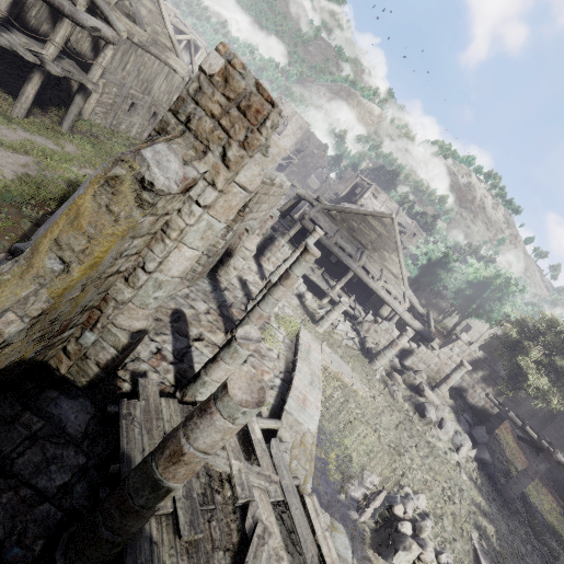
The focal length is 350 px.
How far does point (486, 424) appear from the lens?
18410mm

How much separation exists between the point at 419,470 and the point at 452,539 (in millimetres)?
2241

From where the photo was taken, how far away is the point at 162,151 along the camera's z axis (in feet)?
14.8

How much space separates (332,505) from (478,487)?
8.96m

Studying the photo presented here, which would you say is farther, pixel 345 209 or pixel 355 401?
pixel 345 209

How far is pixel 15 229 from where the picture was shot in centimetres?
998

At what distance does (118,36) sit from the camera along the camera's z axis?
50.7 ft

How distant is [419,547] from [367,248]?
17468 millimetres

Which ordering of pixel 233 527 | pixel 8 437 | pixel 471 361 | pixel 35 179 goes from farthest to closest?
pixel 471 361
pixel 35 179
pixel 233 527
pixel 8 437

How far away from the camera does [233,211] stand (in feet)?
19.4

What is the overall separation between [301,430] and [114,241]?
24.1ft

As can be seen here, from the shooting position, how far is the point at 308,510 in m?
7.22

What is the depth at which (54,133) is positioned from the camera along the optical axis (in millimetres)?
15673

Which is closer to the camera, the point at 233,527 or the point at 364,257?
the point at 233,527

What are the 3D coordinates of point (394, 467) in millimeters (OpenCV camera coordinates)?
(4103, 6604, 12744)

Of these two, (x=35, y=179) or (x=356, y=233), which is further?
(x=356, y=233)

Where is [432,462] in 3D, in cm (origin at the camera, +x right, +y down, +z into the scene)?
(611, 725, 1421)

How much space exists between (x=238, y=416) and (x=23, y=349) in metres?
3.25

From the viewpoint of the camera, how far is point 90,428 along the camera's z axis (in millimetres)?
6251

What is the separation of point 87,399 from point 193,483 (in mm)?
2385

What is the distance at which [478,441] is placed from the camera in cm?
1688

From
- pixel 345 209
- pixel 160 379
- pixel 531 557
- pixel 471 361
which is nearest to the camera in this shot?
pixel 160 379

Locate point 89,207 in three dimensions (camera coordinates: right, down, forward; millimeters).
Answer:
(-2309, -919, 4377)
